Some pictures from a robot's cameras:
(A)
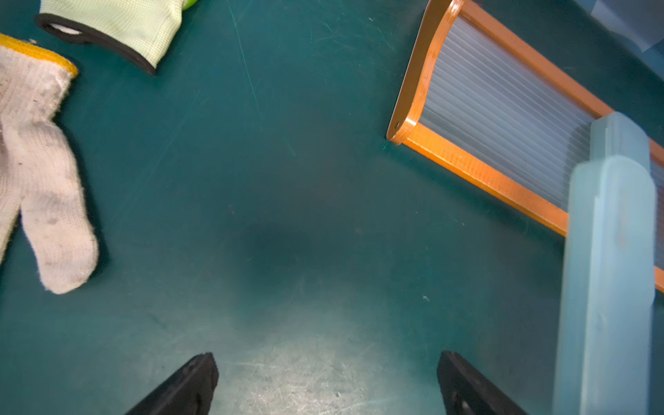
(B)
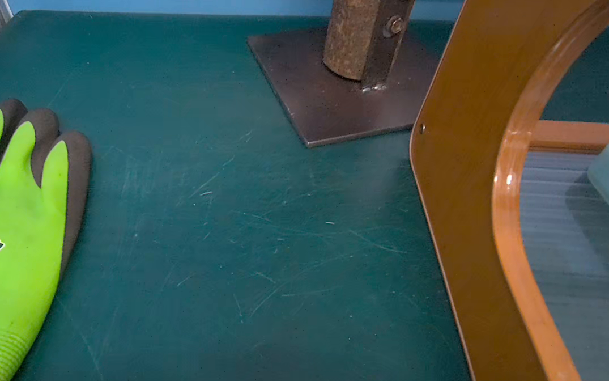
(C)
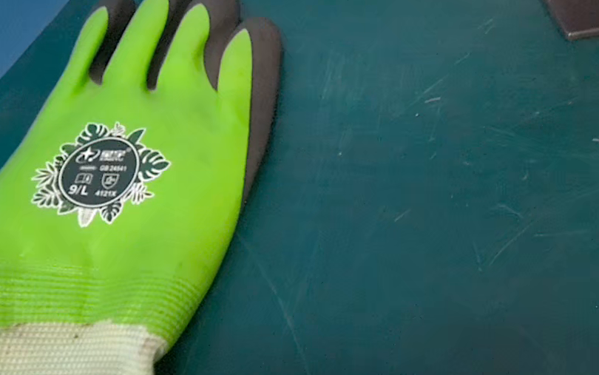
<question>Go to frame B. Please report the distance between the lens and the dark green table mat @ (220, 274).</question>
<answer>Approximately 0.189 m.</answer>
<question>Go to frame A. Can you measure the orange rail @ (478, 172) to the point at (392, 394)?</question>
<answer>About 0.202 m.</answer>
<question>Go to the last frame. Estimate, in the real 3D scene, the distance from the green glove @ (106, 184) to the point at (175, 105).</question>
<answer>Roughly 0.041 m.</answer>
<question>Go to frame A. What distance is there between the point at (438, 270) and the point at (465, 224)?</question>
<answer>They're about 0.056 m apart.</answer>
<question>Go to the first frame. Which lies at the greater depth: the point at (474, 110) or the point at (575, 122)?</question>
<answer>It's the point at (575, 122).</answer>
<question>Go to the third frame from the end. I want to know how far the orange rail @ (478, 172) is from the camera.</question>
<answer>I'd estimate 0.222 m.</answer>
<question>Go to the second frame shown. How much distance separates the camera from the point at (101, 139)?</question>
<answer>0.243 m from the camera.</answer>
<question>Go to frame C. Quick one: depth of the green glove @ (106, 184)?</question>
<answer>Estimated at 0.215 m.</answer>
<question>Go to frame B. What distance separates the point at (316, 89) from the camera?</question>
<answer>0.299 m from the camera.</answer>
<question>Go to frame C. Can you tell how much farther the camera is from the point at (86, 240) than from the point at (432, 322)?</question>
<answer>It's 0.040 m farther away.</answer>
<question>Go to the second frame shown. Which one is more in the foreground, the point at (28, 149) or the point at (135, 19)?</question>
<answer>Should be the point at (28, 149).</answer>
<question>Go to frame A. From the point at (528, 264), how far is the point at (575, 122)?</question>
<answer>Just about 0.184 m.</answer>
